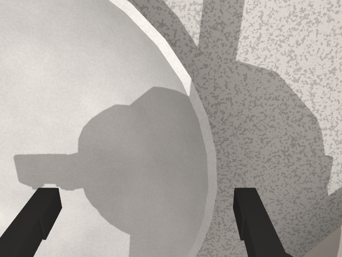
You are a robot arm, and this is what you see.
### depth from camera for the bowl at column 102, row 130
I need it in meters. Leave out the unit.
0.140

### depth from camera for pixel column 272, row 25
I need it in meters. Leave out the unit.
0.124

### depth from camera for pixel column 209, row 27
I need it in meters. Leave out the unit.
0.126

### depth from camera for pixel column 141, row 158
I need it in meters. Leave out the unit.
0.141

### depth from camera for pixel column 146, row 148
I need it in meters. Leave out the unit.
0.138

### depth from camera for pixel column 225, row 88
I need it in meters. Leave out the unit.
0.134

